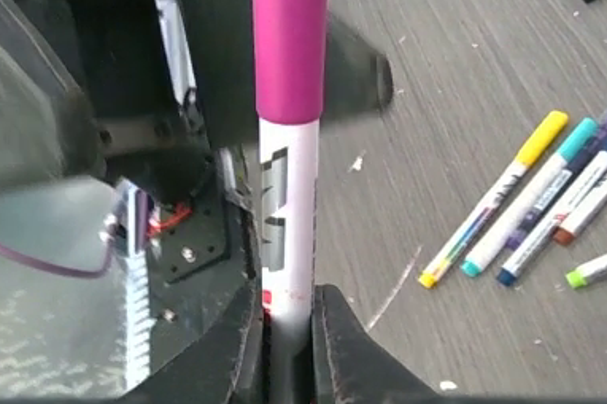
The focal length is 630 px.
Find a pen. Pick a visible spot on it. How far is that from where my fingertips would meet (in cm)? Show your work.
Where the fingertips would meet: pixel (289, 295), depth: about 14.9 cm
Pen: pixel (549, 129), depth: about 39.9 cm
Forward = object depth - fingertip depth = 39.9 - 14.9 = 25.0 cm
Right of the fingertips: about 16.3 cm
Down from the fingertips: about -7.6 cm
Total distance = sqrt(forward^2 + right^2 + down^2) = sqrt(25.0^2 + 16.3^2 + (-7.6)^2) = 30.8 cm
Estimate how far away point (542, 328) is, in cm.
35.3
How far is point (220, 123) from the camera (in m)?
0.19
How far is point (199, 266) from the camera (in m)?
0.52
